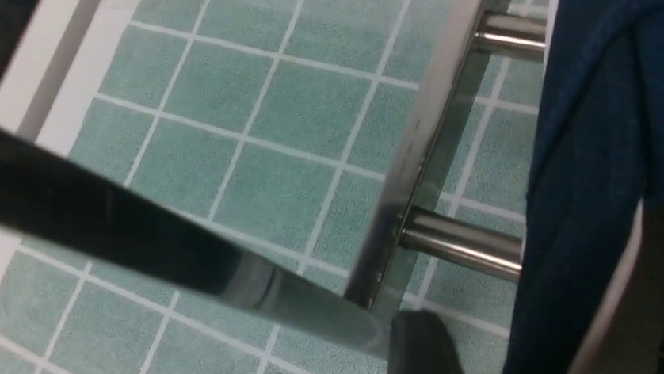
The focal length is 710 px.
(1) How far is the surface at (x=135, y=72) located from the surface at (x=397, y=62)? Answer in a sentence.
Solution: A straight line from the surface at (x=135, y=72) to the surface at (x=397, y=62) would be 0.122 m long.
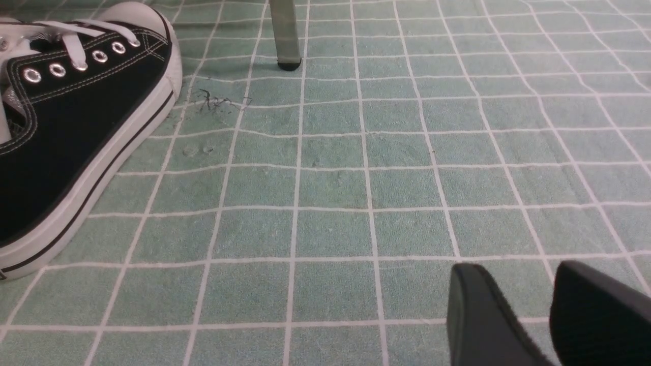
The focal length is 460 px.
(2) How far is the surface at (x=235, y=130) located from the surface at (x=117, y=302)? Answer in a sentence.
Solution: A straight line from the surface at (x=235, y=130) to the surface at (x=117, y=302) would be 0.164 m long.
